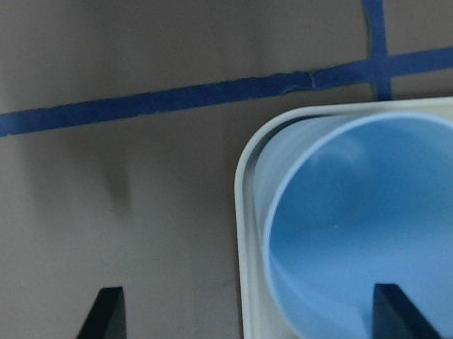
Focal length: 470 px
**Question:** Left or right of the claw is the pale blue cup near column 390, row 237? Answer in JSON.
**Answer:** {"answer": "right"}

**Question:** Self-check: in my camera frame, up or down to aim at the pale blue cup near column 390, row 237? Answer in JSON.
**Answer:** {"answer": "up"}

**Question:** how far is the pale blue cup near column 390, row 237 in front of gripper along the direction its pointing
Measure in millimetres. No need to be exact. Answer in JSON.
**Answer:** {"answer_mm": 28}

